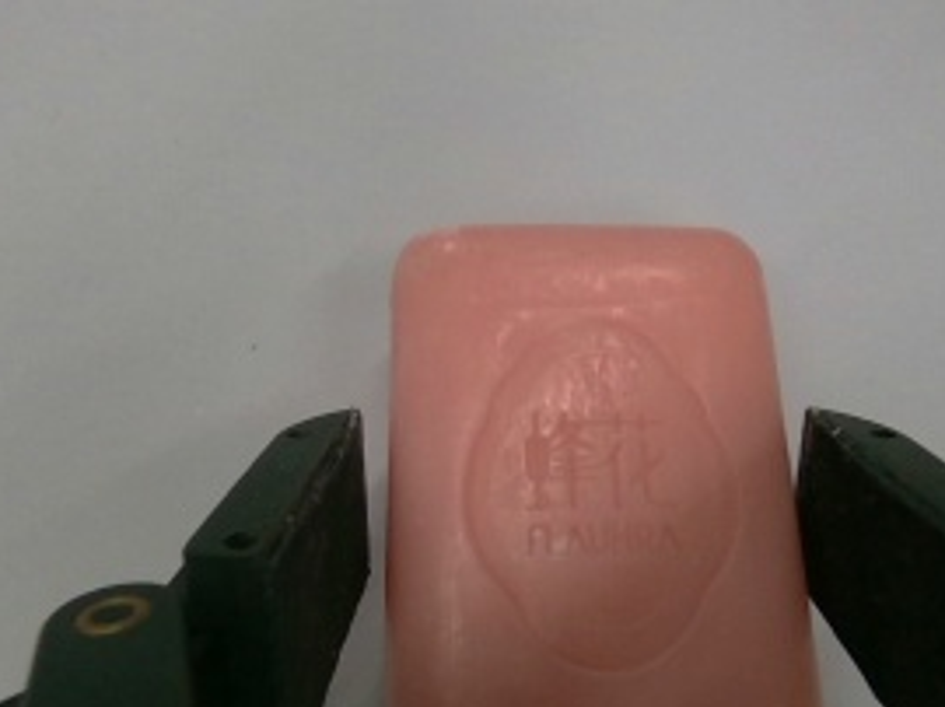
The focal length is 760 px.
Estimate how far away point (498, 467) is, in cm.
7.9
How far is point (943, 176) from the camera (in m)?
0.142
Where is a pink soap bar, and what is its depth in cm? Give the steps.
Pixel: (600, 656)
Edge pixels: (390, 526), (796, 526)
Span in pixels = 796 − 390 = 406 px
Physical span ≈ 4.4 cm
Distance from the camera = focal length × physical span ÷ span in pixels = 760 × 4.4 ÷ 406 = 8.2 cm
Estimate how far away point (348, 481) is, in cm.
8.7
